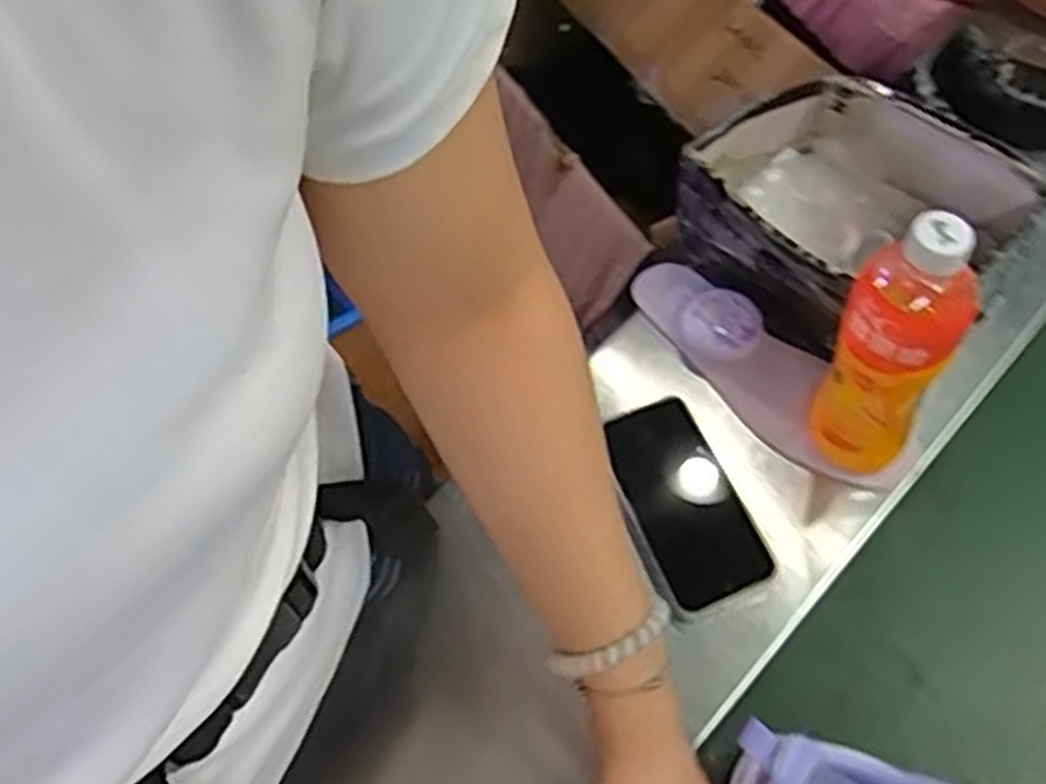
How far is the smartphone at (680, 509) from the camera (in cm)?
62.7
